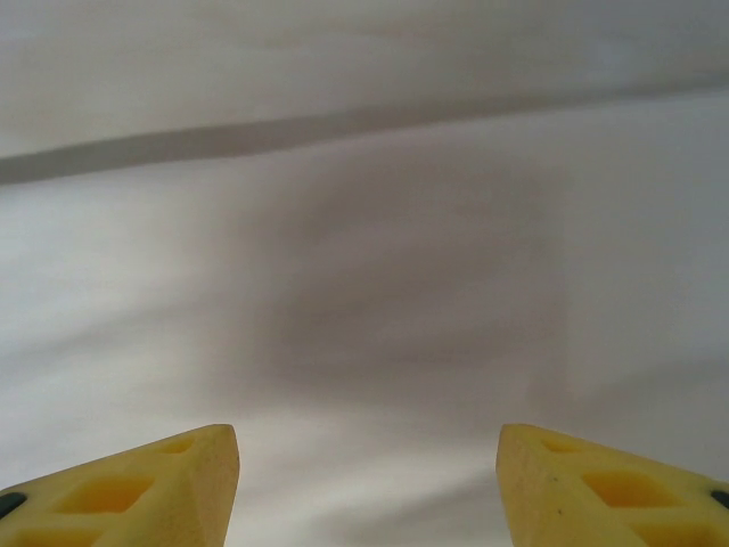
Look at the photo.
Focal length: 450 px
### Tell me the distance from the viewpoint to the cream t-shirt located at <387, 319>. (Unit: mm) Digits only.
118

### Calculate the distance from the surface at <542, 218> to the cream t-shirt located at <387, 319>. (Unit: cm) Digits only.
4.7

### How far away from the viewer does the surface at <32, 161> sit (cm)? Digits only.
13.1

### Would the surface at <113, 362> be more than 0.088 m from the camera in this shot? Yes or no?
yes

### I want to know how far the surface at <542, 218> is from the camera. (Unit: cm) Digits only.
11.1

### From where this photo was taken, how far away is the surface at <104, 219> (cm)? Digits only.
12.9

